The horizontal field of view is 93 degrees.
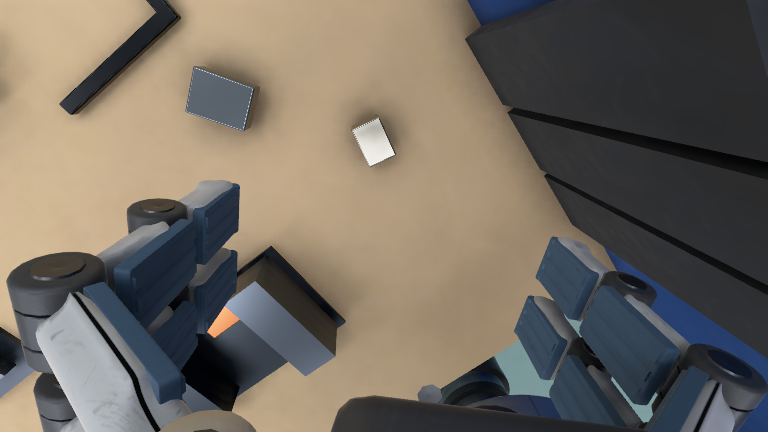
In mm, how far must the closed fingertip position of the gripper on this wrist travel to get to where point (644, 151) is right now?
176

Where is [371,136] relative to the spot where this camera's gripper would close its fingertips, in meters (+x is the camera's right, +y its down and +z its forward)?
(-0.015, -0.100, 0.223)

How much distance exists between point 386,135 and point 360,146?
0.029m

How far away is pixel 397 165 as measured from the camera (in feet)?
1.351

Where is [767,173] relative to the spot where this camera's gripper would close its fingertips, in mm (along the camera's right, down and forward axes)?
(159, -37, 5)

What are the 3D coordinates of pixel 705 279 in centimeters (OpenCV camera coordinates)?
(21.9, 4.3, 25.0)

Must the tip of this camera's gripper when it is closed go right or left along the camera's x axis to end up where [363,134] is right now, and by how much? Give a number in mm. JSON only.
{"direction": "left", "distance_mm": 23}

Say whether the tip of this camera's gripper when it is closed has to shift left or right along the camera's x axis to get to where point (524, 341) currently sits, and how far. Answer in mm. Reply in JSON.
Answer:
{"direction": "right", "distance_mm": 55}

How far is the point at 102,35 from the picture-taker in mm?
342

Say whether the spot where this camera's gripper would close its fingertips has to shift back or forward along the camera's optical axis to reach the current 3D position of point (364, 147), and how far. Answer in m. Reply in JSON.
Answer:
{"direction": "forward", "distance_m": 0.227}

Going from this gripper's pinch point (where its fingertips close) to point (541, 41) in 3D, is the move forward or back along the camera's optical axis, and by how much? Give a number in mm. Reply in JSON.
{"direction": "forward", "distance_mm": 92}

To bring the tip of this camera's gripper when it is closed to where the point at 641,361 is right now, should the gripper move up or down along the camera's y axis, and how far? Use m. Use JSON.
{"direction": "down", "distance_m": 0.018}

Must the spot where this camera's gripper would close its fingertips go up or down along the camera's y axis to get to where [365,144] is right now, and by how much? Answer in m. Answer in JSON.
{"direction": "up", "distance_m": 0.092}

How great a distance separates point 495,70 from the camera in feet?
1.148

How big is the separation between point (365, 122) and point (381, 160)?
0.137ft

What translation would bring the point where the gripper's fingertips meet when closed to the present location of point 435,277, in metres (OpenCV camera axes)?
(0.064, 0.059, 0.321)

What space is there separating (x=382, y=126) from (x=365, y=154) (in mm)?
33

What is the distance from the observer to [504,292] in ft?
1.600

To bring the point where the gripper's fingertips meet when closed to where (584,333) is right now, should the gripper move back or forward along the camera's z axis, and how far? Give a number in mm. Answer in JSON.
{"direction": "back", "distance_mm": 32}

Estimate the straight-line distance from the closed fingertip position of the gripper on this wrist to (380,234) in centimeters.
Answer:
29.3
